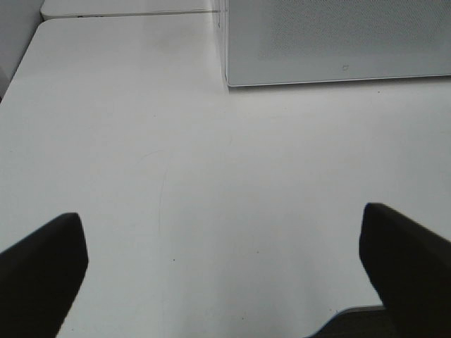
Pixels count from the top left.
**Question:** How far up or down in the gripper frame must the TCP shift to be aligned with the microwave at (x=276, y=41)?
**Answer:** In the gripper frame, the vertical correction needed to align with the microwave is 4.6 cm up.

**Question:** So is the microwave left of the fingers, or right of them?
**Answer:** The side of the gripper that the microwave is on is the right.

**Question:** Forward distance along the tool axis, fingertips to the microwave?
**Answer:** Ignoring sideways offset, the microwave is ahead of the fingertips along the gripper's pointing direction by 40.3 cm.

